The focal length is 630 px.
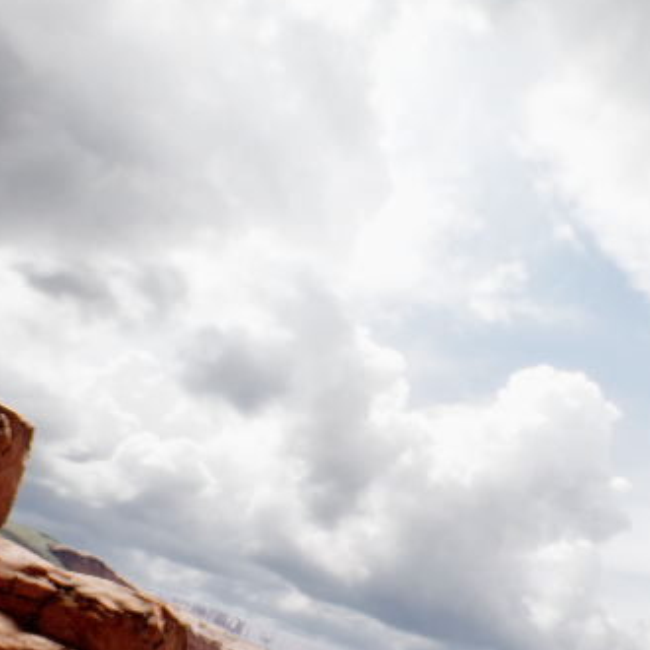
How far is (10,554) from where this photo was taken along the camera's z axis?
4670 centimetres

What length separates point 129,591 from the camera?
51.2m

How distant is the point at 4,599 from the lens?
142 ft

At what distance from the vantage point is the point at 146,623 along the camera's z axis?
48.0m

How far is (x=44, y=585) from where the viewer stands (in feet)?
149

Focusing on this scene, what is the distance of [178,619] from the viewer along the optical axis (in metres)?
52.2

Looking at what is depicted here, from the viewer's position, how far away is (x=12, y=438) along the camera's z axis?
140ft
